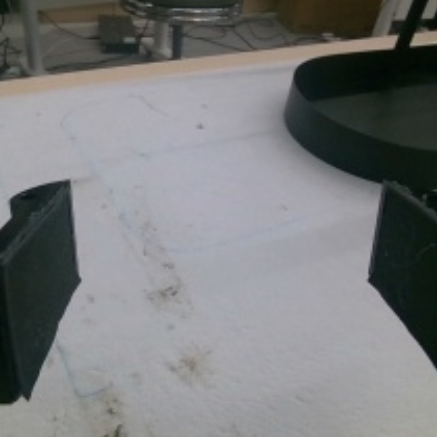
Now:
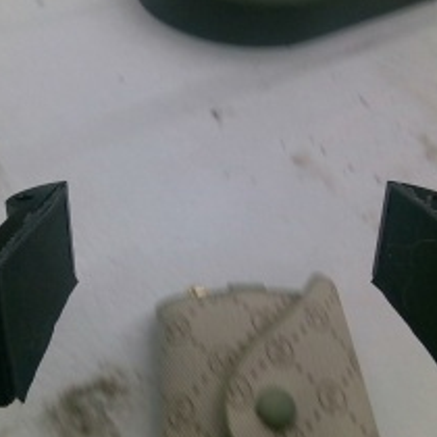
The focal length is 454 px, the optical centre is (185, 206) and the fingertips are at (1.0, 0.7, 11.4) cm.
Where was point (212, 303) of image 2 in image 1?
out of view
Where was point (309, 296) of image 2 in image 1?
out of view
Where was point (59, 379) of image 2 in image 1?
out of view
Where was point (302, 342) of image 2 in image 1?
out of view
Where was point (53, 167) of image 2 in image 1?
[228, 286]
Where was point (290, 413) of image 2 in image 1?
out of view
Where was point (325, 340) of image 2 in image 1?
out of view
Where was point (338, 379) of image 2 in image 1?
out of view
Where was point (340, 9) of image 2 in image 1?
out of view
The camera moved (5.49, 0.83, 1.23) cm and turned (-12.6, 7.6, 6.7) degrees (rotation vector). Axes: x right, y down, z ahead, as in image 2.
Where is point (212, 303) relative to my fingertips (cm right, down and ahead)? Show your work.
Match in image 1: out of view, so can't triangulate
Depth by eye ≈ 15.7 cm
Right of the camera = (x − centre x) × depth / focal length = (212 − 185) × 15.7 / 454 = 0.9 cm
Down from the camera = (y − centre y) × depth / focal length = (303 − 206) × 15.7 / 454 = 3.4 cm
Offset = (right, down, depth) − fingertips = (0.9, 3.4, 15.7) − (1.0, 0.7, 11.4) = (-0.1, 2.7, 4.3) cm
Between the fingers? no
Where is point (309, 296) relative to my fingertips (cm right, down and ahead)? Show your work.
Match in image 1: out of view, so can't triangulate
Depth by eye ≈ 15.8 cm
Right of the camera = (x − centre x) × depth / focal length = (309 − 185) × 15.8 / 454 = 4.3 cm
Down from the camera = (y − centre y) × depth / focal length = (296 − 206) × 15.8 / 454 = 3.1 cm
Offset = (right, down, depth) − fingertips = (4.3, 3.1, 15.8) − (1.0, 0.7, 11.4) = (3.3, 2.4, 4.4) cm
Between the fingers? no
